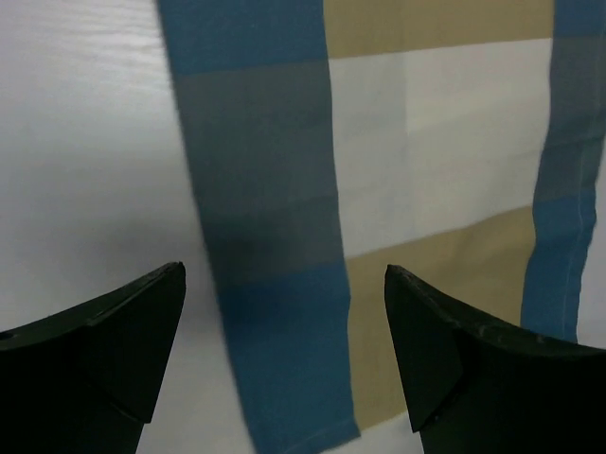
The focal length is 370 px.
point column 169, row 299 depth value (millimeters):
133
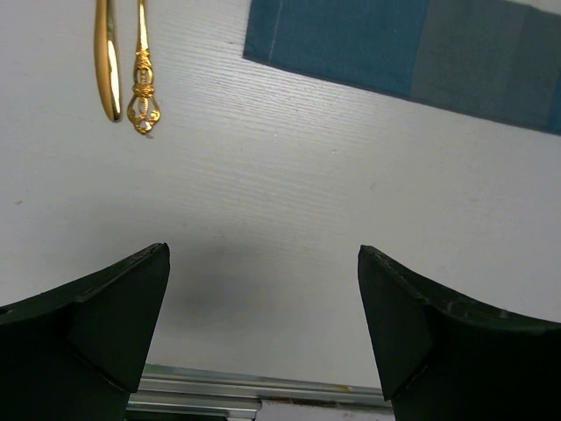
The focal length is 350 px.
point column 401, row 156 depth value (millimeters):
311
